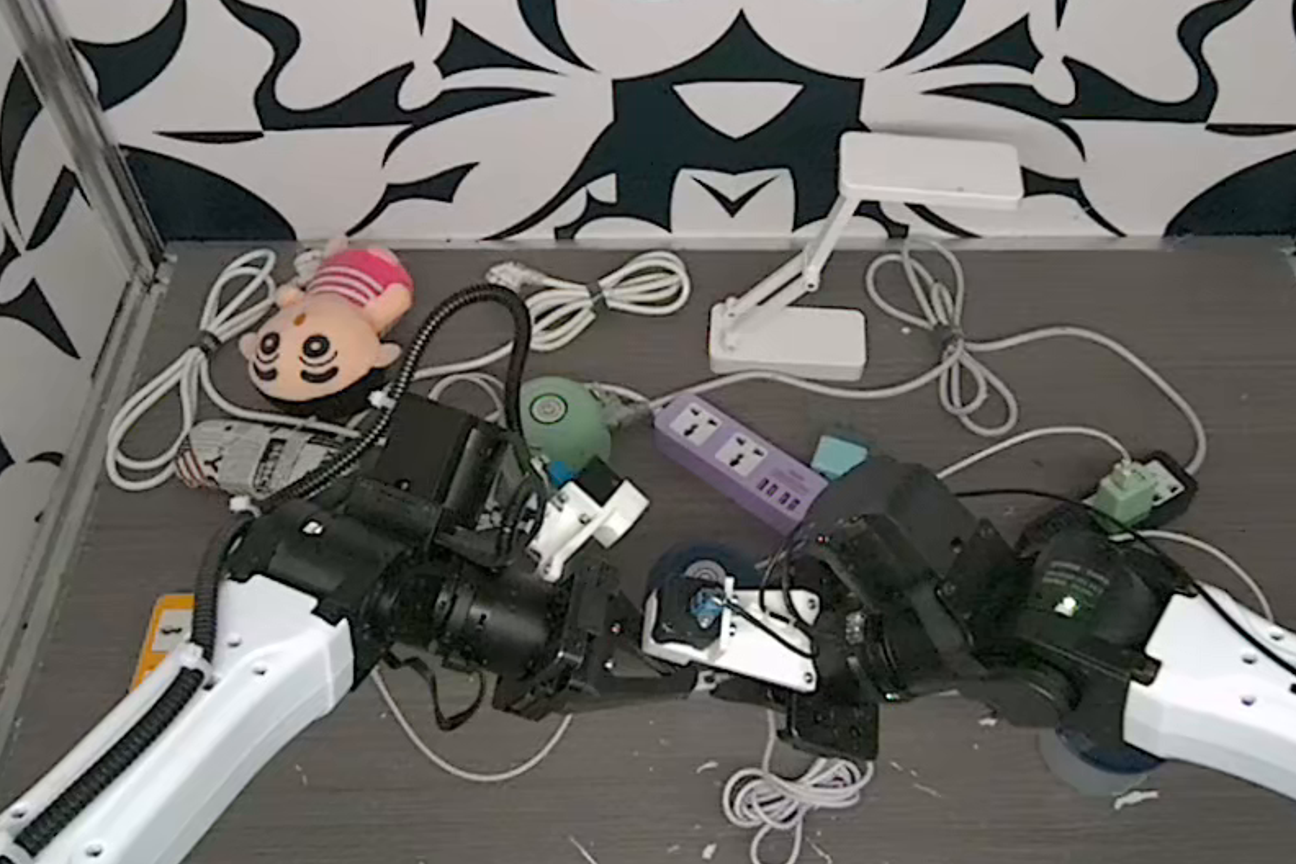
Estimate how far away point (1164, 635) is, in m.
0.515
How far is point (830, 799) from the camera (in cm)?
86.4
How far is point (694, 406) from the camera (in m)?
1.065
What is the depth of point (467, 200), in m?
1.215
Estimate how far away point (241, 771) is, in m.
0.509
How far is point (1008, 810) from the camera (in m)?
0.877
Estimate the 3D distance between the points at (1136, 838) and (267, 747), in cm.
63.5
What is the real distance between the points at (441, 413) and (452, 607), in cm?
10.2
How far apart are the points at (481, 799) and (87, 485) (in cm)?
47.0
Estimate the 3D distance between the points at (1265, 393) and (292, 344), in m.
0.862
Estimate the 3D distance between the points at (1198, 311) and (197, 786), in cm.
103.9
